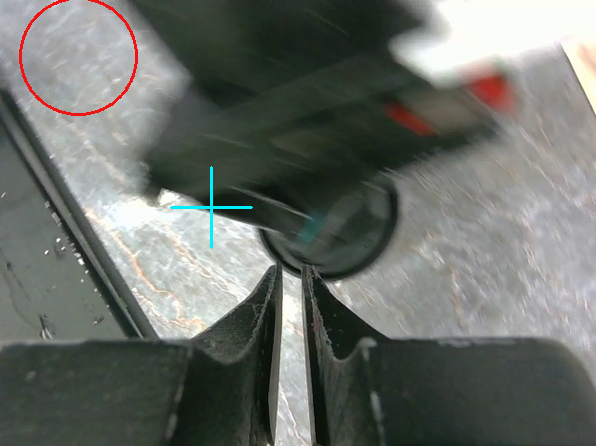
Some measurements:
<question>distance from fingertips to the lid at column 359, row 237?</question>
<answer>Roughly 6.3 centimeters.</answer>
